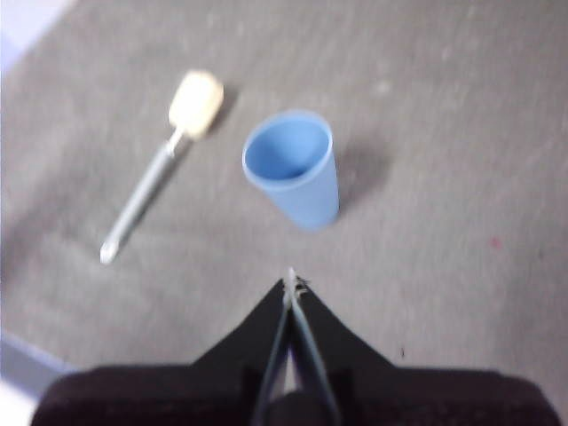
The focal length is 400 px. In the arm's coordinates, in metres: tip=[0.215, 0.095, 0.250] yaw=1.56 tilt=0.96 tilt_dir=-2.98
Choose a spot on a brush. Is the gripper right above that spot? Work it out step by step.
Brush: at (161, 169)
Spot straight below the gripper: (358, 398)
Error right in the picture ≈ -0.231 m
Error up in the picture ≈ 0.278 m
Picture right, in the arm's axes = (cos(yaw), sin(yaw)) = (cos(1.56), sin(1.56)) = (0.011, 1.000)
Picture up, in the arm's axes = (-sin(yaw), cos(yaw)) = (-1.000, 0.011)
Move = error right * picture right + error up * picture up = -0.231 * (0.011, 1.000) + 0.278 * (-1.000, 0.011) = (-0.281, -0.228) m
New position = tip + move = (0.215, 0.095) + (-0.281, -0.228) = (-0.066, -0.133) m
Length of the move = sqrt((-0.281)^2 + (-0.228)^2) = 0.362 m
Lined up (within 0.02 m)? 0.362 >= 0.02, so no
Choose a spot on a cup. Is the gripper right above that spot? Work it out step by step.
Cup: at (295, 165)
Spot straight below the gripper: (358, 398)
Error right in the picture ≈ -0.040 m
Error up in the picture ≈ 0.208 m
Picture right, in the arm's axes = (cos(yaw), sin(yaw)) = (cos(1.56), sin(1.56)) = (0.011, 1.000)
Picture up, in the arm's axes = (-sin(yaw), cos(yaw)) = (-1.000, 0.011)
Move = error right * picture right + error up * picture up = -0.040 * (0.011, 1.000) + 0.208 * (-1.000, 0.011) = (-0.208, -0.038) m
New position = tip + move = (0.215, 0.095) + (-0.208, -0.038) = (0.007, 0.057) m
Length of the move = sqrt((-0.208)^2 + (-0.038)^2) = 0.211 m
Lined up (within 0.02 m)? 0.211 >= 0.02, so no
